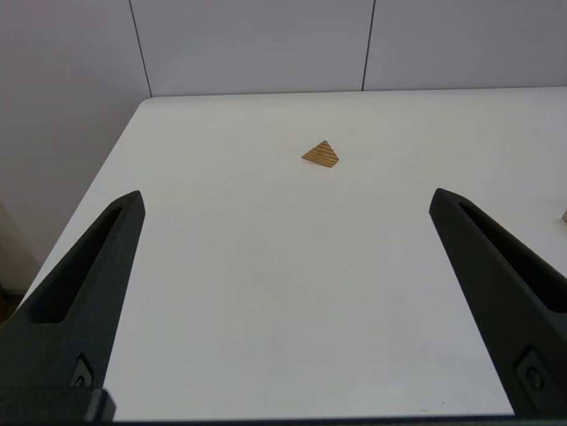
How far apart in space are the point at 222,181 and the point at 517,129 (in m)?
0.469

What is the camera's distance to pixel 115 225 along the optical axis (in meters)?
0.098

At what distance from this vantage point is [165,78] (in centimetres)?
70.1

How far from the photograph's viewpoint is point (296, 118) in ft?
2.114

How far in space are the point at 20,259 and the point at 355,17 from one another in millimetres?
1116

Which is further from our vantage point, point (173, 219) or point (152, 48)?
point (152, 48)

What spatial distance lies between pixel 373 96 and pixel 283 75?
170mm

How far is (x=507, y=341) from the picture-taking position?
8.8 cm

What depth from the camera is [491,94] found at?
716 millimetres

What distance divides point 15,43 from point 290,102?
500mm

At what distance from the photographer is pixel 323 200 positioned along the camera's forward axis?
1.548 ft

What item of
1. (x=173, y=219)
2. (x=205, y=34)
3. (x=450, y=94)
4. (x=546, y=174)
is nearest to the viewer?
(x=173, y=219)

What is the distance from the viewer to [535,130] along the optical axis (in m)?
0.612

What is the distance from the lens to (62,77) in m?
0.693

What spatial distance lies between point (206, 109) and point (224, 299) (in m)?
0.419

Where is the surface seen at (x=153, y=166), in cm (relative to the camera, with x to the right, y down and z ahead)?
(-18.4, -6.5, 53.0)

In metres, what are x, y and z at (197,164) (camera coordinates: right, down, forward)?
(-0.122, -0.069, 0.536)

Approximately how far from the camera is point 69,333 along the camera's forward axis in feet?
0.219

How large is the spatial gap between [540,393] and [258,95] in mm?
695

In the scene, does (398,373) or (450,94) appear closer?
(398,373)

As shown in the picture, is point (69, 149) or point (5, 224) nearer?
point (69, 149)

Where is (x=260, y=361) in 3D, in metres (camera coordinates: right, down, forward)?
(-0.019, 0.121, 0.308)

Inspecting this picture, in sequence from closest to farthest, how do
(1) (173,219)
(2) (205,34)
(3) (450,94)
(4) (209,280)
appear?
(4) (209,280)
(1) (173,219)
(2) (205,34)
(3) (450,94)
